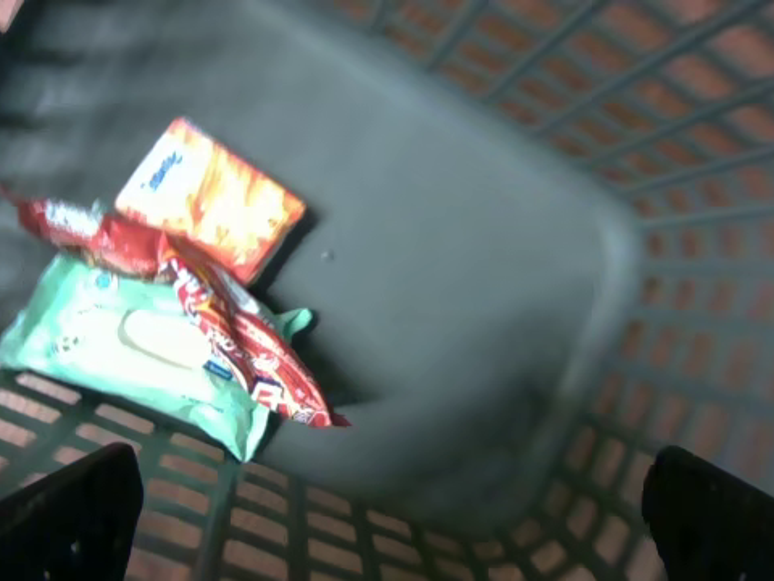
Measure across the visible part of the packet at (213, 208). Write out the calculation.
Physical span ≈ 7.4 cm
Opposite edges: (144, 160), (275, 251)
Span in pixels = √((275 - 144)² + (251 - 160)²) = 160 px
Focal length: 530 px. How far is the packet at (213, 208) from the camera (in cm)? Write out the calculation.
Depth = focal length · physical span / span in pixels = 530 · 7.4 / 160 = 24.5 cm
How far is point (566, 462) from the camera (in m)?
0.310
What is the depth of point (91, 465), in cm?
8.4
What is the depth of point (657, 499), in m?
0.092
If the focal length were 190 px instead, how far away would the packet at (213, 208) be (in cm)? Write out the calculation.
Depth = focal length · physical span / span in pixels = 190 · 7.4 / 160 = 8.8 cm
